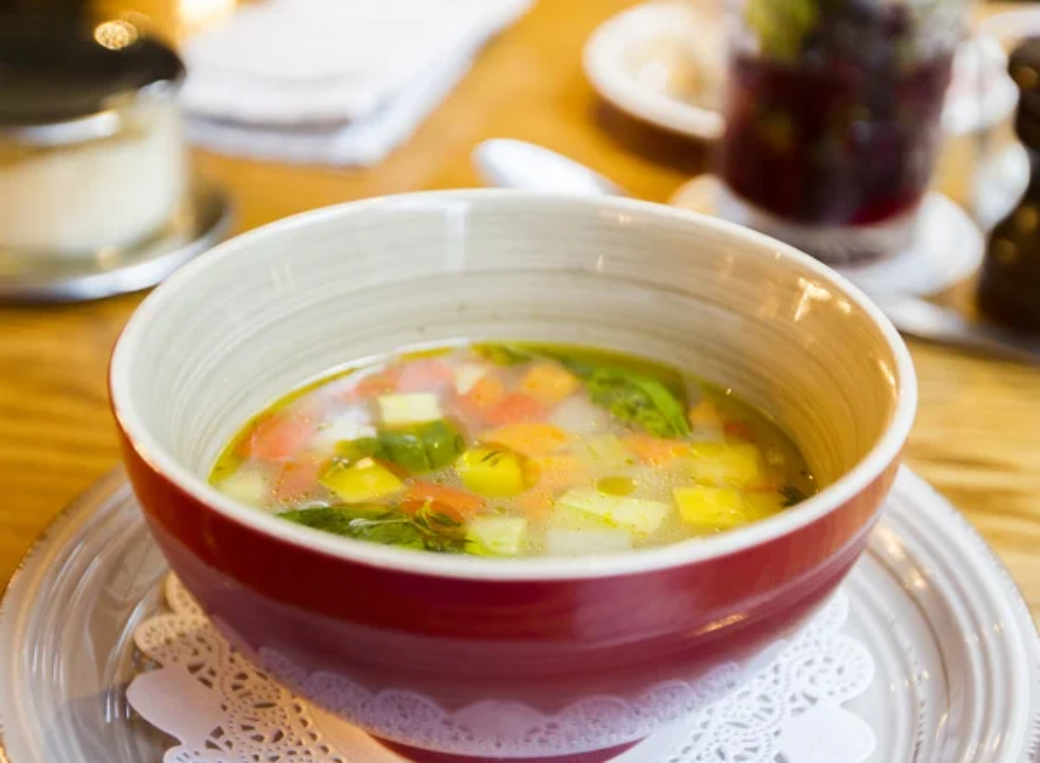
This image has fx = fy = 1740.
Prompt: How far is the diced potato at (617, 510) from me, looking through this camera? Tell me briefly.
Response: From where the picture was taken, the diced potato at (617, 510) is about 327 mm away.

Prompt: Can u tell how long the diced carrot at (529, 437) is
Tell me briefly.
Response: The longest side of the diced carrot at (529, 437) is approximately 18 mm.

Prompt: What's the range from the camera to the green vegetable piece at (638, 401)? Tell me briefly.
Response: The distance from the camera to the green vegetable piece at (638, 401) is 362 mm.

